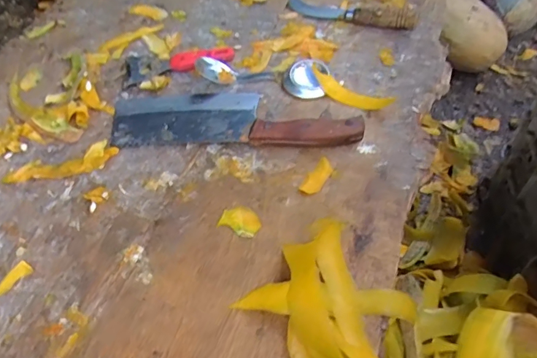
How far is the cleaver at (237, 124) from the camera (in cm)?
53.2
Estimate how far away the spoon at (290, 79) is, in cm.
56.2
